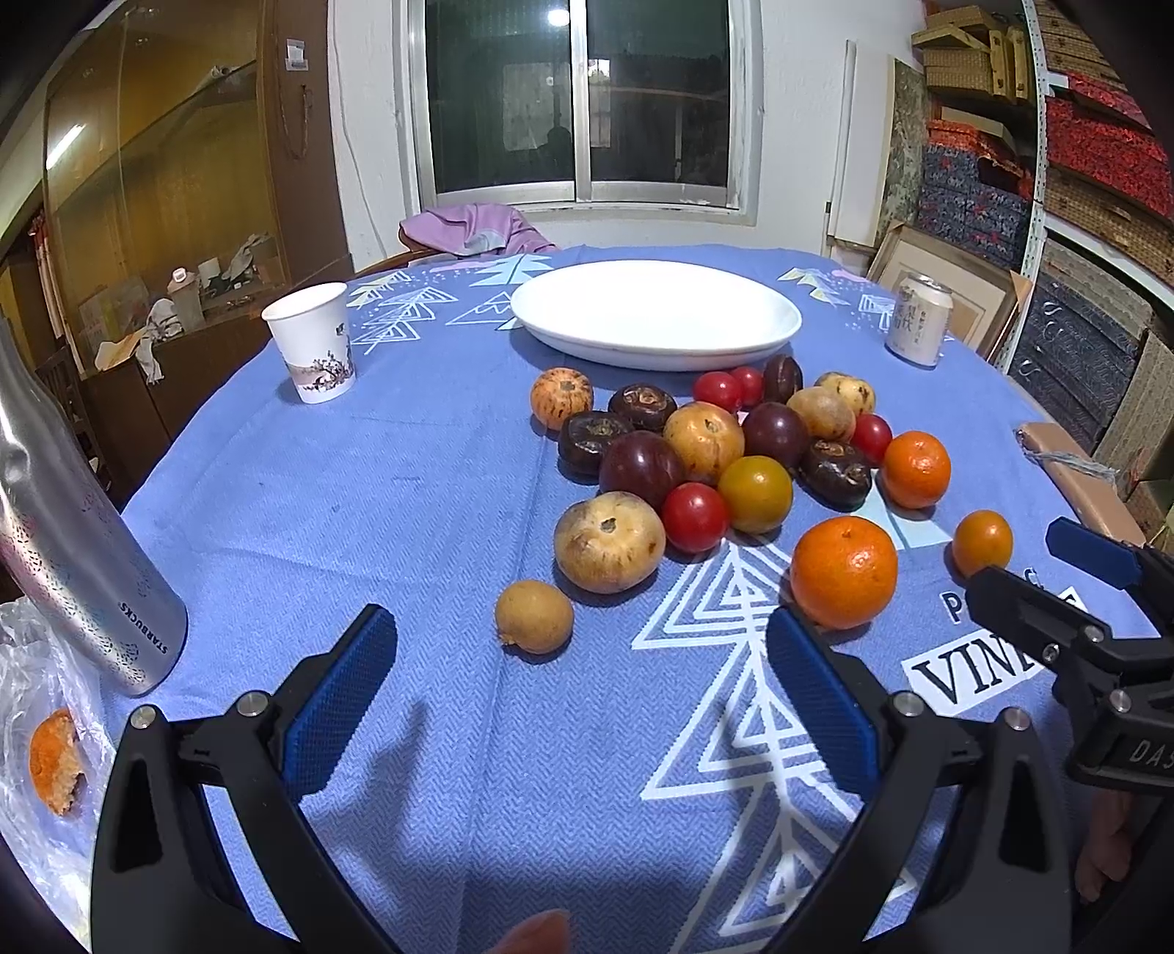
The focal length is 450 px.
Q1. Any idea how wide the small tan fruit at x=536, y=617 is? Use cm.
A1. That'd be about 2.9 cm.

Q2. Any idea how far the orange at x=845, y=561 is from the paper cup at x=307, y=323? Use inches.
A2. Around 14.1 in.

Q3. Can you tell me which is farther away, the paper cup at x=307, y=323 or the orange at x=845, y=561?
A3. The farther one is the paper cup.

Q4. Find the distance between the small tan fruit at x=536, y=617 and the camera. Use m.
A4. I'd estimate 0.154 m.

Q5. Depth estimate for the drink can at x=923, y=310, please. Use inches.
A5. 12.9 in, roughly.

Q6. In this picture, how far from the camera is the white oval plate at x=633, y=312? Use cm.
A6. Estimated at 41.0 cm.

